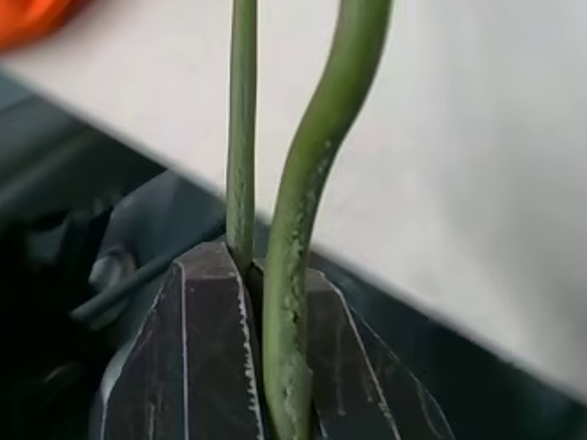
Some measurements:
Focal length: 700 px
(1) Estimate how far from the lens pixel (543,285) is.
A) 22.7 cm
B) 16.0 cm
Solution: B
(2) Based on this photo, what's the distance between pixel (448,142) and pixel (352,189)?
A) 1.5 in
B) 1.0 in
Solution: B
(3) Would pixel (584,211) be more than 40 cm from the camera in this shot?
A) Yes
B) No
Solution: B
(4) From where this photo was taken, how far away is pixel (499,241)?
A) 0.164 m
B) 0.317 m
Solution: A
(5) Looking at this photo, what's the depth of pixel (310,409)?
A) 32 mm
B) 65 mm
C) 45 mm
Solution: B
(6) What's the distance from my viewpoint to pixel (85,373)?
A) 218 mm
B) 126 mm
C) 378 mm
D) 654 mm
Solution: C
